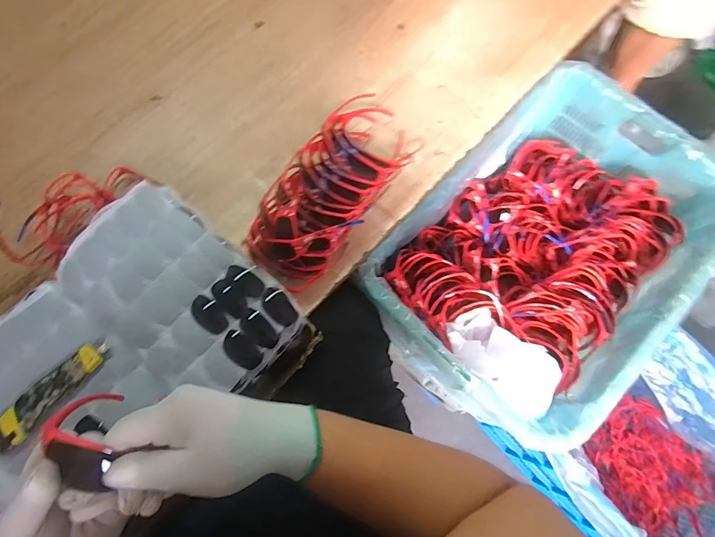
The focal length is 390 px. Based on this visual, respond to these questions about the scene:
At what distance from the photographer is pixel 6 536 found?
0.228 meters

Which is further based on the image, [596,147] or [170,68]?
[596,147]

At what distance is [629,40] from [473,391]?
1142 millimetres

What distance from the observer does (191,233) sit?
511 millimetres

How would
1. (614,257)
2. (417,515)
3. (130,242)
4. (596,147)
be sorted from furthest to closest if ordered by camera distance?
(596,147) → (614,257) → (130,242) → (417,515)

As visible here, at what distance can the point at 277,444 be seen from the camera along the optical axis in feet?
0.903

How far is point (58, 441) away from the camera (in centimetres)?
24.5

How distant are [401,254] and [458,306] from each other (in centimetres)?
14.7

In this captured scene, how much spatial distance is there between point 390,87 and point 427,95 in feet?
0.238

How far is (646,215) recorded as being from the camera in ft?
2.962

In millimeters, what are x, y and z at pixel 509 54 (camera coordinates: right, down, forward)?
(285, -408, 818)

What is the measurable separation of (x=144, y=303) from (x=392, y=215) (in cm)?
40.7

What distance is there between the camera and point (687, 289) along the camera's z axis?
736mm

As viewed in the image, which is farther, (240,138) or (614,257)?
(614,257)

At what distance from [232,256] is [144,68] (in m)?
0.473

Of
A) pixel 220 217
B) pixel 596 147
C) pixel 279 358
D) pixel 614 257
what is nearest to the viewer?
pixel 279 358

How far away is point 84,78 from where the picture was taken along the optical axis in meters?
0.711

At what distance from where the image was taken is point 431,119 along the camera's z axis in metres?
0.755

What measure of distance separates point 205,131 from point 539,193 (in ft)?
2.427

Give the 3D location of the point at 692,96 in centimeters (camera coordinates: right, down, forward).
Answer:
(128.4, -65.6, 171.4)

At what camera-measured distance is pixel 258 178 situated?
67.9 centimetres

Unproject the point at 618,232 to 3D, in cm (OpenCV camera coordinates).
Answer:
(51.9, -6.8, 85.2)
